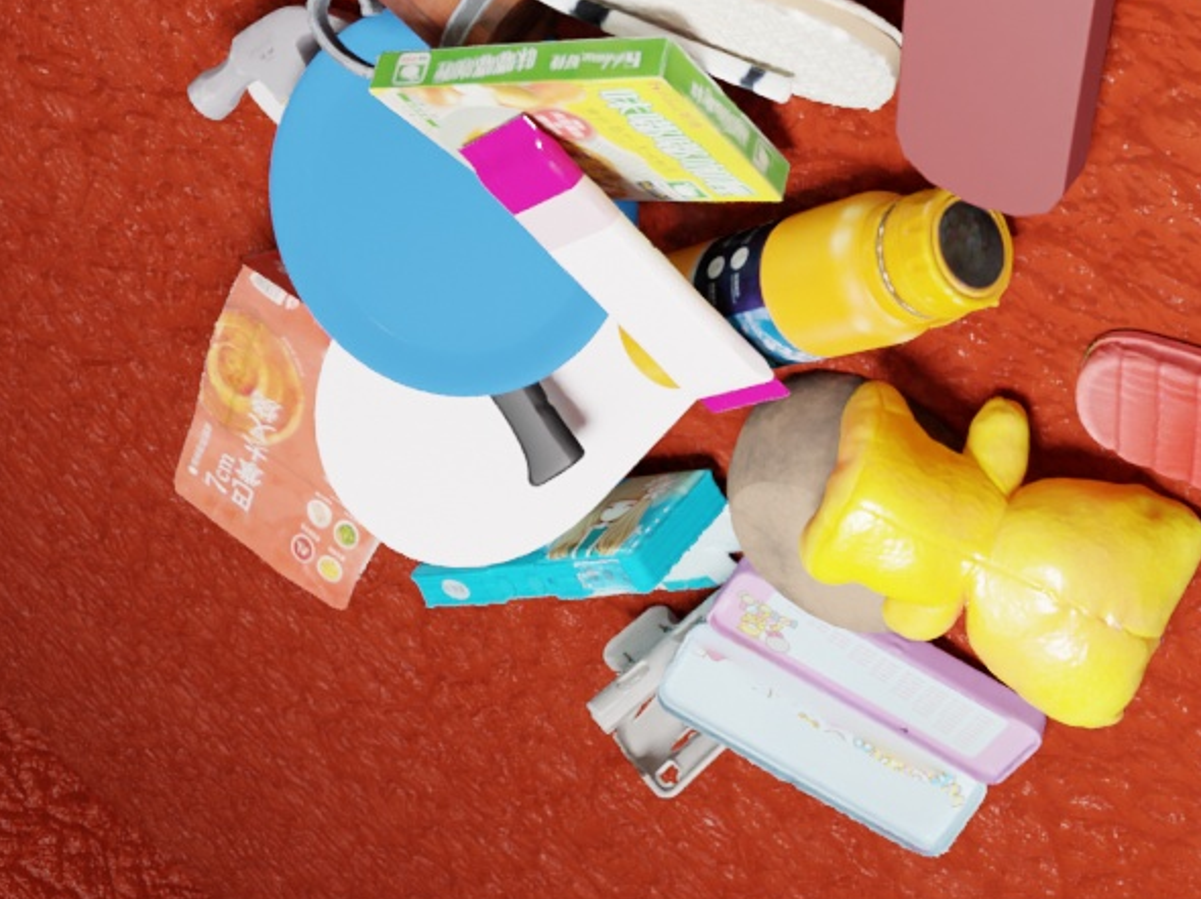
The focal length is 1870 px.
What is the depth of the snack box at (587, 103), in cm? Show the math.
Opposite edges: (377, 58), (782, 198)
Physical size across the line of sight ≈ 21.1 cm
Apparent size = sqrt((782 - 377)^2 + (198 - 58)^2) = 429 px
Distance = focal length * physical size / apparent size = 1870 * 21.1 / 429 = 92.0 cm
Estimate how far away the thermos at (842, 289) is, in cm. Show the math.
Opposite edges: (722, 314), (1008, 224)
Physical size across the line of sight ≈ 15.3 cm
Apparent size = sqrt((1008 - 722)^2 + (314 - 224)^2) = 300 px
Distance = focal length * physical size / apparent size = 1870 * 15.3 / 300 = 95.4 cm
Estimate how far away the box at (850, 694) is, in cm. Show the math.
Opposite edges: (713, 597), (1016, 768)
Physical size across the line of sight ≈ 21.8 cm
Apparent size = sqrt((1016 - 713)^2 + (768 - 597)^2) = 348 px
Distance = focal length * physical size / apparent size = 1870 * 21.8 / 348 = 117.1 cm
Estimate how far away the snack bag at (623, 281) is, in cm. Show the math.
Opposite edges: (489, 130), (751, 407)
Physical size across the line of sight ≈ 19.2 cm
Apparent size = sqrt((751 - 489)^2 + (407 - 130)^2) = 381 px
Distance = focal length * physical size / apparent size = 1870 * 19.2 / 381 = 94.2 cm
